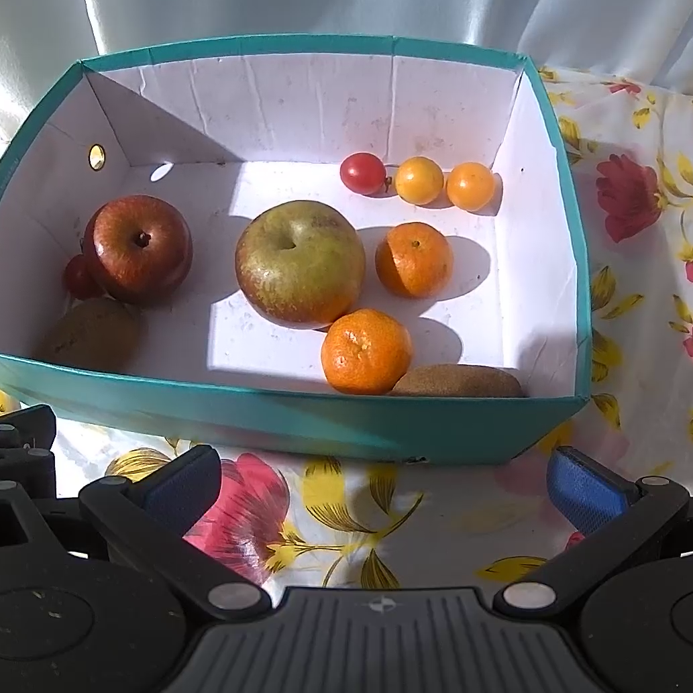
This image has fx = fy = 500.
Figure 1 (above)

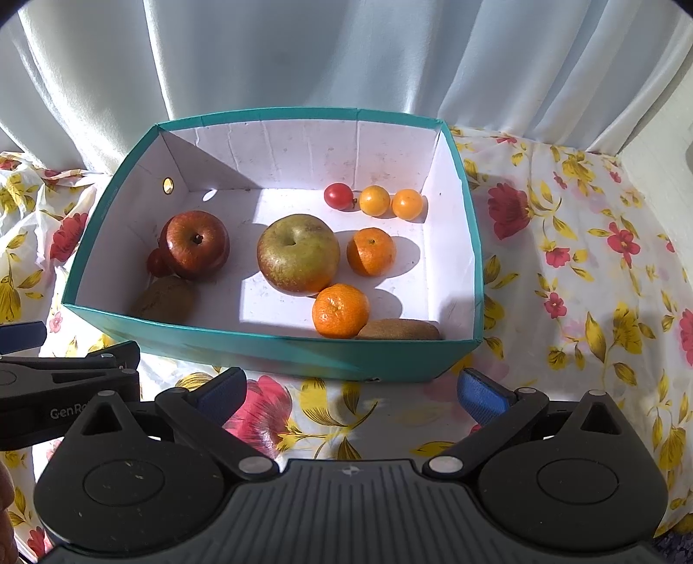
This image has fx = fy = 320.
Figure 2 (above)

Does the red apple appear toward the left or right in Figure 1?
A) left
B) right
A
